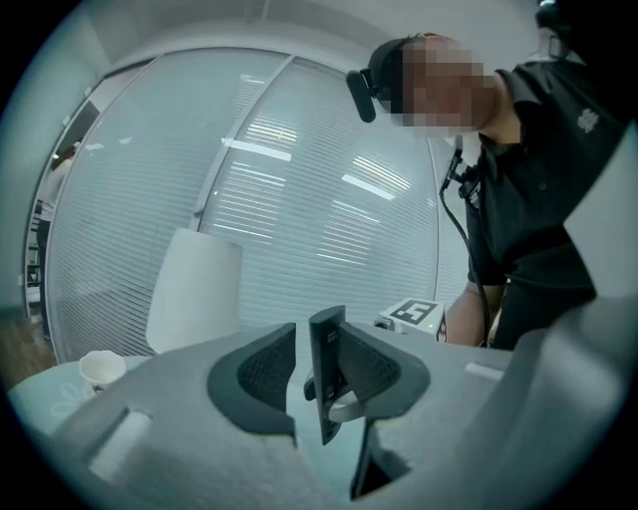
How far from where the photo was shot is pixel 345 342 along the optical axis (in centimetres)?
9.5

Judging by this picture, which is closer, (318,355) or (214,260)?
(318,355)

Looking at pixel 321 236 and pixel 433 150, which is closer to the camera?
pixel 321 236

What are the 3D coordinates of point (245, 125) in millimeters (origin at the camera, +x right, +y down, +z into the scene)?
(-286, -507, 459)

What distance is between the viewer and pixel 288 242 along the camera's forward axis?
0.485m

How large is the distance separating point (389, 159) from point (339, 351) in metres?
0.866

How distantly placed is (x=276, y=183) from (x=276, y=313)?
17.15 inches

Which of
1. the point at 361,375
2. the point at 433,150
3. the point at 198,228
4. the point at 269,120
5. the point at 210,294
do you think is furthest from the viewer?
the point at 433,150

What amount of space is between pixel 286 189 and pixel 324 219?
169 mm

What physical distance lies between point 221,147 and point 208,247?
486 mm

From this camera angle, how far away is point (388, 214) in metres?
0.622

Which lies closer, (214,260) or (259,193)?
(214,260)

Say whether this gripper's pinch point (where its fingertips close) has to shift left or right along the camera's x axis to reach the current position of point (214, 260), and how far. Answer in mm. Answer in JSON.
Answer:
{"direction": "left", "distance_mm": 145}

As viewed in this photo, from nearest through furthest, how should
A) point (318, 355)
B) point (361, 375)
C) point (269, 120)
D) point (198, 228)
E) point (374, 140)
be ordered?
point (361, 375)
point (318, 355)
point (198, 228)
point (269, 120)
point (374, 140)

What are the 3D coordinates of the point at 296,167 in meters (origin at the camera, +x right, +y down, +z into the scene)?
(-0.078, -0.312, 0.511)

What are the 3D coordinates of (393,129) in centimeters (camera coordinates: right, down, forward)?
(46.6, -75.5, 71.9)

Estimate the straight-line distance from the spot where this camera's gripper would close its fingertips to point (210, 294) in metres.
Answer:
0.161

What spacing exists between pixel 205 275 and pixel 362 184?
0.626m

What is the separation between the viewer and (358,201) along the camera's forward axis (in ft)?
1.898

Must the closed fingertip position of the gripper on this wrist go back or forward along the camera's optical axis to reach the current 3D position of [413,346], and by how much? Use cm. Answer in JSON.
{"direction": "back", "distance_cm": 4.8}

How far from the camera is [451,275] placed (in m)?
0.749

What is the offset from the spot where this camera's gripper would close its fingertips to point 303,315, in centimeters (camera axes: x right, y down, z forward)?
(-5.5, 15.9, 37.0)

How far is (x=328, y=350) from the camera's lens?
0.100 metres

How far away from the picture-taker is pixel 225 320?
190mm

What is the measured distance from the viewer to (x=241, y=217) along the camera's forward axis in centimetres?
44.4

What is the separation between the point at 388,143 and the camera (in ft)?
2.237

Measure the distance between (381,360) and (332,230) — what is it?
1.607ft
